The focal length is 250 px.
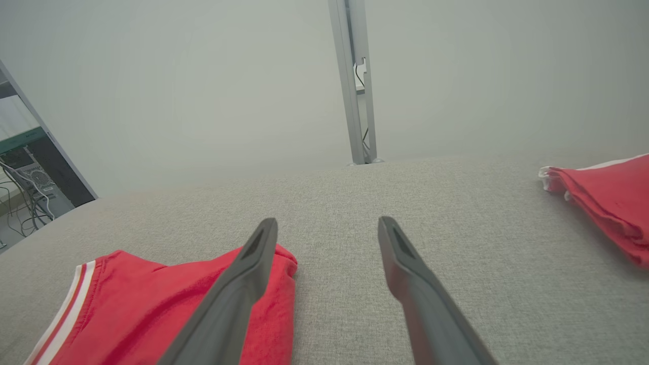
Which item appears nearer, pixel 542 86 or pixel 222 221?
pixel 222 221

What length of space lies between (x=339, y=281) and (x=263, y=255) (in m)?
0.144

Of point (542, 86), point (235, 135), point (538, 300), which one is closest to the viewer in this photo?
point (538, 300)

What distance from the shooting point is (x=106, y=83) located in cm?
66.1

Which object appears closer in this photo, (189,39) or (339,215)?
(339,215)

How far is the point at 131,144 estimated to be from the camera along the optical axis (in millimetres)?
754

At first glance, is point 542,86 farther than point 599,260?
Yes

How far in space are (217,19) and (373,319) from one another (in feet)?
2.204

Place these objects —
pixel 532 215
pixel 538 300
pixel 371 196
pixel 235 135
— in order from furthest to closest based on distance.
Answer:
pixel 235 135 → pixel 371 196 → pixel 532 215 → pixel 538 300

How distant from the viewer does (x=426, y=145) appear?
0.659 m

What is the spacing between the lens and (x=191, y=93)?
2.173 ft

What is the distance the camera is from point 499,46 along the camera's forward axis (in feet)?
1.694

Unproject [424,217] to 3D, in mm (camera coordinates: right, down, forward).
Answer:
(107, 38, 265)

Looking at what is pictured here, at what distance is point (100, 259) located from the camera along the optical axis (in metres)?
0.239

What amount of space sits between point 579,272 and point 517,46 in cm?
53.0

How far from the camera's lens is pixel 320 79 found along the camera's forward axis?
2.010ft

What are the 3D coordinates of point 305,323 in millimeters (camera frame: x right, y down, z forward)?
(-13, 107, 188)

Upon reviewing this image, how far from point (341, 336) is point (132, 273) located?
205 mm

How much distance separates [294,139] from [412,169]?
1.322 ft

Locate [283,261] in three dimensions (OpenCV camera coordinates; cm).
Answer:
(-3.3, 6.6, 20.7)

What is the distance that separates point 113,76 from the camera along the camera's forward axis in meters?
0.649

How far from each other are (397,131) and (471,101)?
0.182 meters

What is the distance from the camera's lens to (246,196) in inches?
15.32
